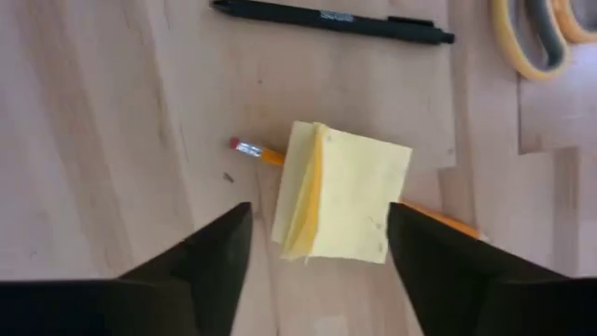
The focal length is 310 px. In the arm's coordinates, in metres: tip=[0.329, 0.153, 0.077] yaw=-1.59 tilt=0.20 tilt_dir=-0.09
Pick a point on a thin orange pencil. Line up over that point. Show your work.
Thin orange pencil: pixel (254, 150)
Spot straight below the gripper: (314, 181)
Error right in the picture ≈ -0.036 m
Error up in the picture ≈ 0.014 m
Picture right, in the arm's axes = (cos(yaw), sin(yaw)) = (cos(-1.59), sin(-1.59)) = (-0.019, -1.000)
Picture up, in the arm's axes = (-sin(yaw), cos(yaw)) = (1.000, -0.019)
Move = error right × picture right + error up × picture up = -0.036 × (-0.019, -1.000) + 0.014 × (1.000, -0.019) = (0.015, 0.036) m
New position = tip + move = (0.329, 0.153) + (0.015, 0.036) = (0.344, 0.189) m
Length of the move = √(0.015² + 0.036²) = 0.039 m
Lined up to begin with (within 0.02 m)? 0.039 ≥ 0.02, so no
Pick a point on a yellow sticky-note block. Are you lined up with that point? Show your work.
Yellow sticky-note block: pixel (344, 190)
Spot straight below the gripper: (314, 181)
Error right in the picture ≈ 0.018 m
Error up in the picture ≈ -0.008 m
Picture right, in the arm's axes = (cos(yaw), sin(yaw)) = (cos(-1.59), sin(-1.59)) = (-0.019, -1.000)
Picture up, in the arm's axes = (-sin(yaw), cos(yaw)) = (1.000, -0.019)
Move = error right × picture right + error up × picture up = 0.018 × (-0.019, -1.000) + (-0.008) × (1.000, -0.019) = (-0.008, -0.018) m
New position = tip + move = (0.329, 0.153) + (-0.008, -0.018) = (0.321, 0.135) m
Length of the move = √((-0.008)² + (-0.018)²) = 0.01970 m
Lined up (within 0.02 m)? 0.01970 < 0.02, so yes
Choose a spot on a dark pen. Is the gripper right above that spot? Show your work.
Dark pen: pixel (332, 21)
Spot straight below the gripper: (314, 181)
Error right in the picture ≈ 0.010 m
Error up in the picture ≈ 0.088 m
Picture right, in the arm's axes = (cos(yaw), sin(yaw)) = (cos(-1.59), sin(-1.59)) = (-0.019, -1.000)
Picture up, in the arm's axes = (-sin(yaw), cos(yaw)) = (1.000, -0.019)
Move = error right × picture right + error up × picture up = 0.010 × (-0.019, -1.000) + 0.088 × (1.000, -0.019) = (0.088, -0.012) m
New position = tip + move = (0.329, 0.153) + (0.088, -0.012) = (0.417, 0.141) m
Length of the move = √(0.088² + (-0.012)²) = 0.089 m
Lined up (within 0.02 m)? 0.089 ≥ 0.02, so no
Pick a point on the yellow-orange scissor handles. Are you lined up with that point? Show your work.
Yellow-orange scissor handles: pixel (534, 37)
Spot straight below the gripper: (314, 181)
Error right in the picture ≈ 0.139 m
Error up in the picture ≈ 0.085 m
Picture right, in the arm's axes = (cos(yaw), sin(yaw)) = (cos(-1.59), sin(-1.59)) = (-0.019, -1.000)
Picture up, in the arm's axes = (-sin(yaw), cos(yaw)) = (1.000, -0.019)
Move = error right × picture right + error up × picture up = 0.139 × (-0.019, -1.000) + 0.085 × (1.000, -0.019) = (0.082, -0.141) m
New position = tip + move = (0.329, 0.153) + (0.082, -0.141) = (0.411, 0.012) m
Length of the move = √(0.082² + (-0.141)²) = 0.163 m
Lined up (within 0.02 m)? 0.163 ≥ 0.02, so no
